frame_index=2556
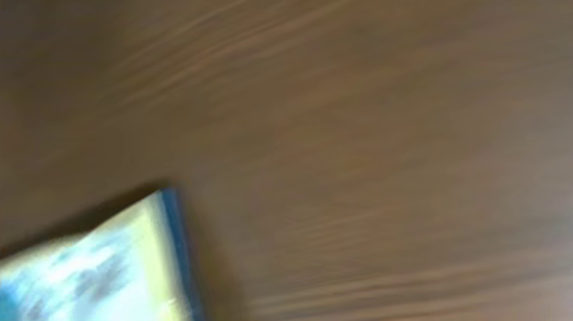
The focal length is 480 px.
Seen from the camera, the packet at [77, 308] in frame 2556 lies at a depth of 30.9 centimetres.
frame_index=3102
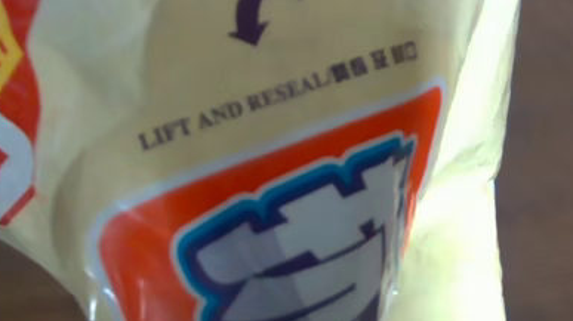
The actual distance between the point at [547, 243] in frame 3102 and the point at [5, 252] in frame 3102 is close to 30.7 centimetres.
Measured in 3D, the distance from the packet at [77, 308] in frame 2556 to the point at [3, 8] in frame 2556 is 20.3 centimetres.
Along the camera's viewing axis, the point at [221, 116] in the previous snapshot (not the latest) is 28.4 centimetres out.
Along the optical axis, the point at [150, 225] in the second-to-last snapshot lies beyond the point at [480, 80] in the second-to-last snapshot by 5.9 centimetres.
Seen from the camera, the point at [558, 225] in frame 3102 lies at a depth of 19.5 centimetres.
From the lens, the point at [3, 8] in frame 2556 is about 31.5 centimetres away.
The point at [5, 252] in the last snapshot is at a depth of 30.2 centimetres.
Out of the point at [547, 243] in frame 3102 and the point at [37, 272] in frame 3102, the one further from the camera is the point at [37, 272] in frame 3102.
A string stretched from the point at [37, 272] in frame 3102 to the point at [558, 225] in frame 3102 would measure 28.0 centimetres.
